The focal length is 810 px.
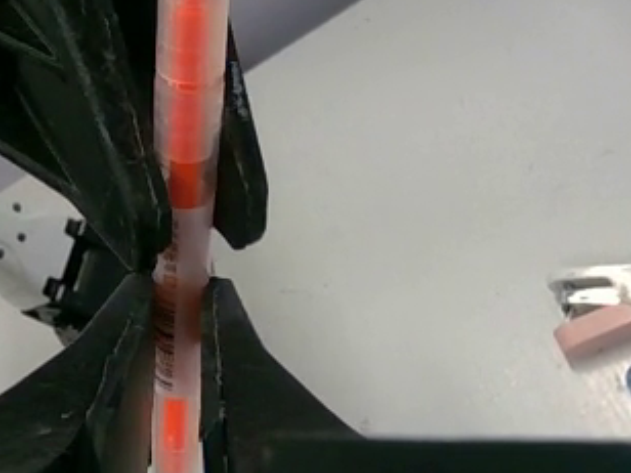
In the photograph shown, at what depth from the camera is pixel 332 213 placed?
26.04 inches

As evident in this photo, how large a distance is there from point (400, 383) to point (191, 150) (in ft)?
1.50

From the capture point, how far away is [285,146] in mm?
725

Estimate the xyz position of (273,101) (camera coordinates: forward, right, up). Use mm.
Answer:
(761, -41, 129)

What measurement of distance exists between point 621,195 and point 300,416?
514 mm

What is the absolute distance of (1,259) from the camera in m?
0.52

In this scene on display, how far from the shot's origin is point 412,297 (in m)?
0.59

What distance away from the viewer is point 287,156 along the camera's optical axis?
71.7 centimetres

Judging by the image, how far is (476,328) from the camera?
1.832 feet

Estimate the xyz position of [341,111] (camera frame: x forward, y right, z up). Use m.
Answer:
(0.713, 0.021, 0.111)

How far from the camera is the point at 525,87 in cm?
63.4

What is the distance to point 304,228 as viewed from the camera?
66.9cm

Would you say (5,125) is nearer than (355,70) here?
Yes

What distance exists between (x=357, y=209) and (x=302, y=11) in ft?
0.88

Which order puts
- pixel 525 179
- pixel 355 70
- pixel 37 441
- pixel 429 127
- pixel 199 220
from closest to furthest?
pixel 37 441 → pixel 199 220 → pixel 525 179 → pixel 429 127 → pixel 355 70

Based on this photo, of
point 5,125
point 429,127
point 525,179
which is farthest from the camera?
point 429,127

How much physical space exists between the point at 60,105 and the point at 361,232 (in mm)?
507

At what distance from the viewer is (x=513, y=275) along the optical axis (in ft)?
1.85

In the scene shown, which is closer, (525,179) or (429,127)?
(525,179)

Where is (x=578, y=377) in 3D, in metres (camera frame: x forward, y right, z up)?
(0.513, 0.156, -0.084)

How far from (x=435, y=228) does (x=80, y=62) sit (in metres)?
0.50

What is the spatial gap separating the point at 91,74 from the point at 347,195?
1.785ft

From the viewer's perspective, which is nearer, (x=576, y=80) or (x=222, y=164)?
(x=222, y=164)
